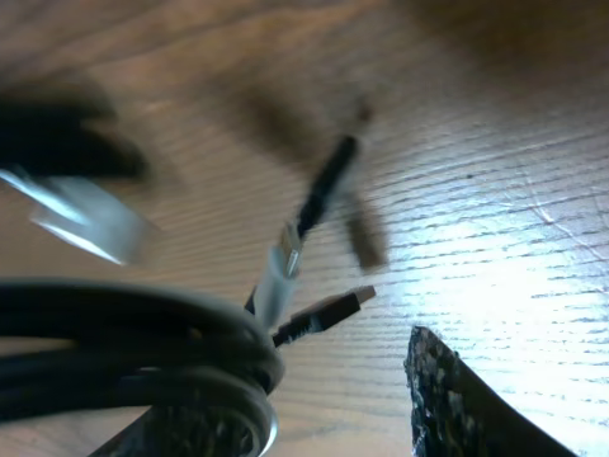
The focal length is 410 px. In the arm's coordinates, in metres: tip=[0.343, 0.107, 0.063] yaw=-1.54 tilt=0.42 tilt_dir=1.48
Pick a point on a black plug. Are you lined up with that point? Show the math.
Black plug: pixel (330, 311)
Where the gripper would land: (400, 251)
Offset right in the picture ≈ -0.030 m
Offset up in the picture ≈ -0.036 m
Picture right, in the arm's axes = (cos(yaw), sin(yaw)) = (cos(-1.54), sin(-1.54)) = (0.031, -1.000)
Picture up, in the arm's axes = (-sin(yaw), cos(yaw)) = (1.000, 0.031)
Move = offset right × picture right + offset up × picture up = -0.030 × (0.031, -1.000) + (-0.036) × (1.000, 0.031) = (-0.037, 0.029) m
Goal = tip + move = (0.343, 0.107) + (-0.037, 0.029) = (0.306, 0.136) m
Distance to move = √((-0.037)² + 0.029²) = 0.047 m
Lined up (within 0.02 m)? 0.047 ≥ 0.02, so no
